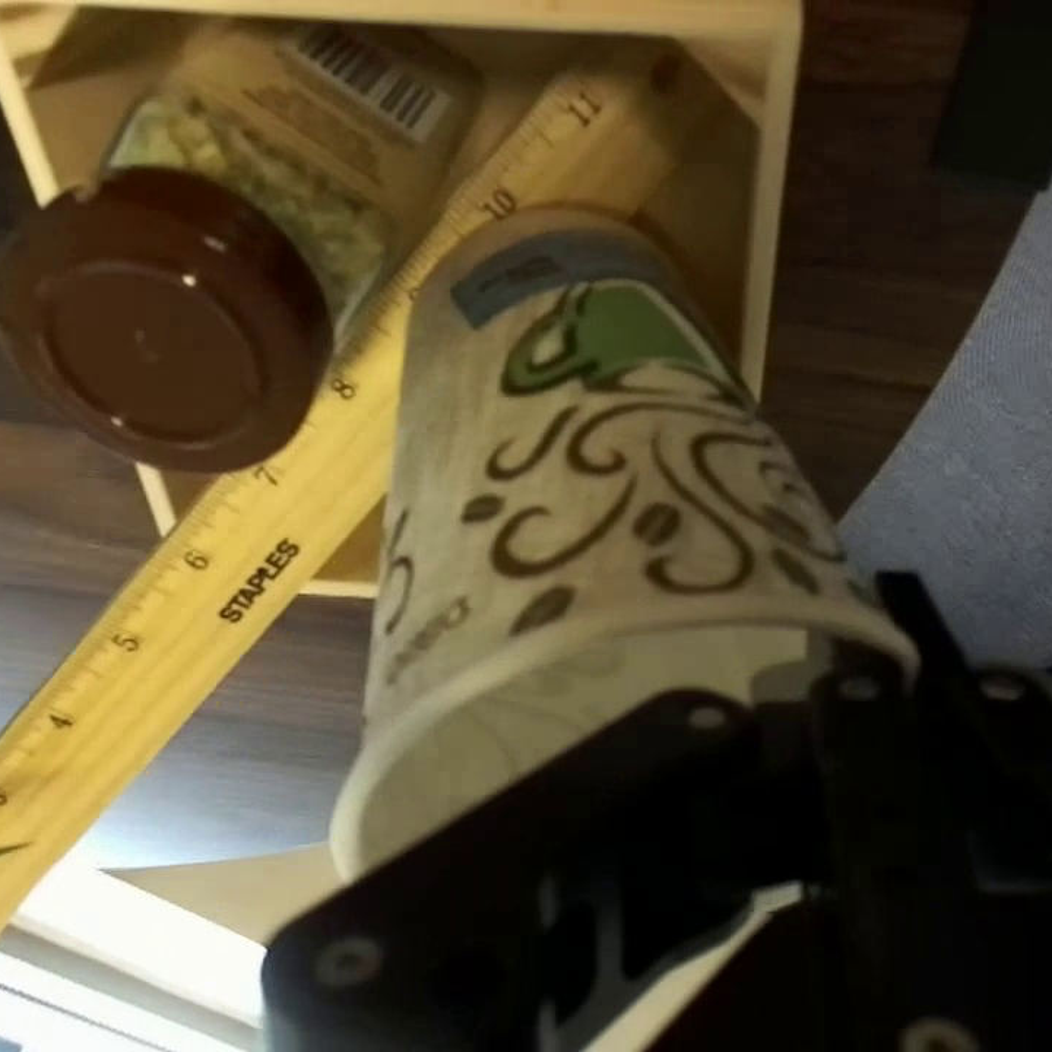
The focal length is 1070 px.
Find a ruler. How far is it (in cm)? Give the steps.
Pixel: (592, 148)
Edges: (202, 497), (301, 583)
Span in pixels = √((301 − 202)² + (583 − 497)²) = 131 px
Physical span ≈ 2.7 cm
Depth = focal length × physical span / span in pixels = 1070 × 2.7 / 131 = 22.1 cm
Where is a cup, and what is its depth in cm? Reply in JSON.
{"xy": [618, 567], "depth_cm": 13.1}
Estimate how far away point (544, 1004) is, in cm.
8.9
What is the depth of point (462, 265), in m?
0.205
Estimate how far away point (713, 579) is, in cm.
12.9
